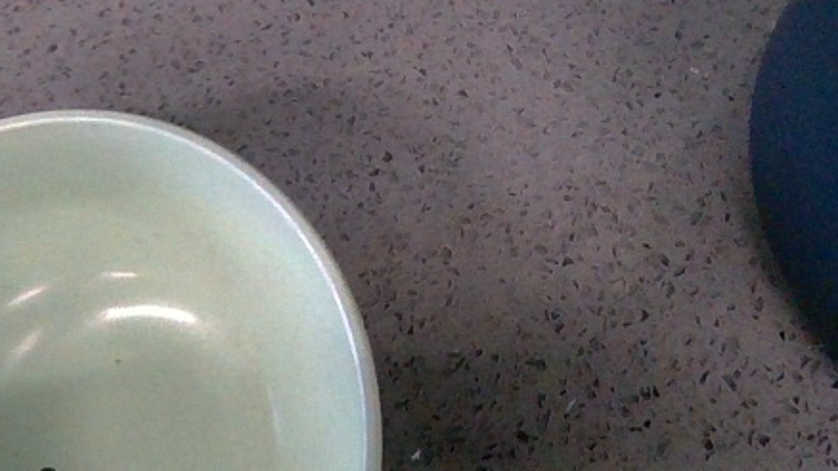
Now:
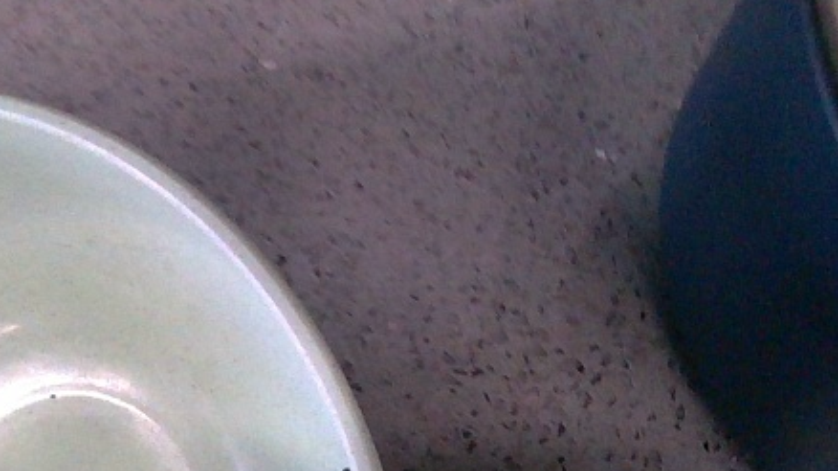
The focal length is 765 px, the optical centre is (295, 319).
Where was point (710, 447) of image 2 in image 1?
[786, 336]
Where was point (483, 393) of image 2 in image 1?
[572, 280]
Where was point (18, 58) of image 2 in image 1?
out of view
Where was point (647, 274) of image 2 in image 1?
[733, 180]
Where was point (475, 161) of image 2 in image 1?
[574, 74]
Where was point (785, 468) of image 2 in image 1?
out of view
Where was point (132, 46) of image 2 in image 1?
out of view
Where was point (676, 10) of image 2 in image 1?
out of view
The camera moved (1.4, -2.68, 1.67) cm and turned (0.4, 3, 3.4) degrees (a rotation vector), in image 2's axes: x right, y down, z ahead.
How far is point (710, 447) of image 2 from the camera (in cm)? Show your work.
In image 1: (786, 336)
Lens distortion: small
Corrected for the turn = (786, 336) rotated by (-0.4, -3, -3.4) degrees = (732, 314)
Parallax in y = 314 - 447 = -133 px
Pixels from centre = 314 - 319 = -5 px
Depth = (focal length × move down - pixels from centre × move ahead) / parallax = (765 × (-2.68) - (-5) × 1.67) / (-133) = (-2050.2 - (-8.35)) / (-133) = -2041.85 / (-133) = 15.4 cm
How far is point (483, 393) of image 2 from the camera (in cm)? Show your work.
In image 1: (572, 280)
Lens distortion: small
Corrected for the turn = (572, 280) rotated by (-0.4, -3, -3.4) degrees = (525, 271)
Parallax in y = 271 - 393 = -122 px
Pixels from centre = 271 - 319 = -48 px
Depth = (focal length × move down - pixels from centre × move ahead) / parallax = (765 × (-2.68) - (-48) × 1.67) / (-122) = (-2050.2 - (-80.16)) / (-122) = -1970.04 / (-122) = 16.1 cm
